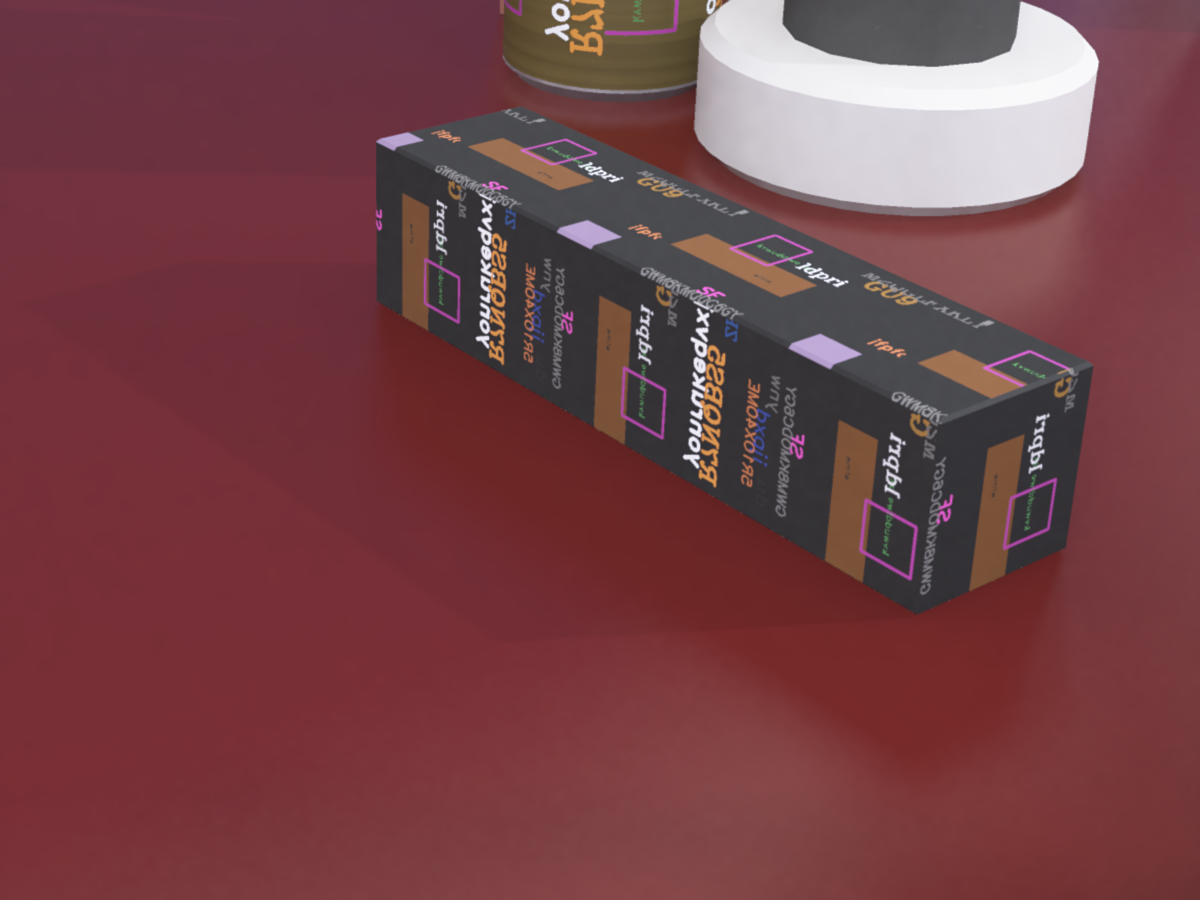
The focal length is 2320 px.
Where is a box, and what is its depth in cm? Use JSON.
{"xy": [738, 352], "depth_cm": 45.5}
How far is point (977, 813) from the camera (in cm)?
38.2
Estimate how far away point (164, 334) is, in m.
0.53
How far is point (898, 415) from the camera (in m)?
0.42
